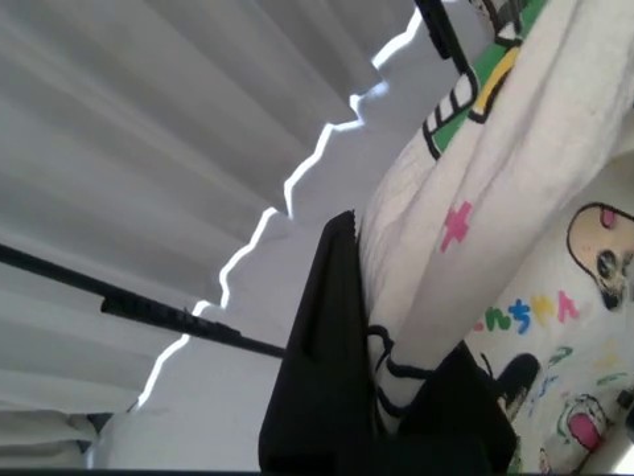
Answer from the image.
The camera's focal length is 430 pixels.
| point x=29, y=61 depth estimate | 99 cm |
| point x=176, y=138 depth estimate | 127 cm |
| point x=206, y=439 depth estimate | 139 cm |
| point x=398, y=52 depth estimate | 159 cm |
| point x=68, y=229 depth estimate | 121 cm |
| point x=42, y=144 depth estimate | 108 cm |
